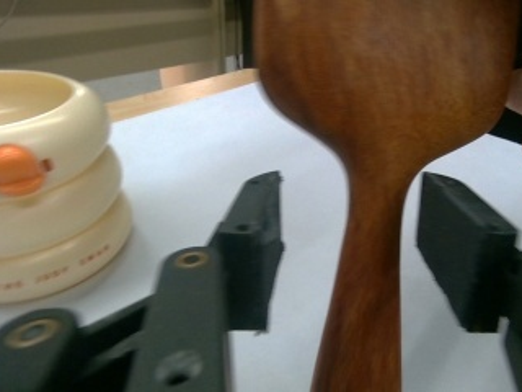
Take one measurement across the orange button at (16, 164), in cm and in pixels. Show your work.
Real span ≈ 2.2 cm
Edge pixels: (3, 195), (24, 147)
Span in the image = sqrt((24 - 3)^2 + (195 - 147)^2) = 52 px
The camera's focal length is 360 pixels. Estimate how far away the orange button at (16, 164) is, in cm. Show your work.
Depth = focal length * real span / span in the image = 360 * 2.2 / 52 = 15.2 cm
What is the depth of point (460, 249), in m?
0.09
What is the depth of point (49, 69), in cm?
125.2
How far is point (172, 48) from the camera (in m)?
1.53
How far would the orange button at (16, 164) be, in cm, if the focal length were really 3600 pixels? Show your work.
Depth = focal length * real span / span in the image = 3600 * 2.2 / 52 = 152.3 cm
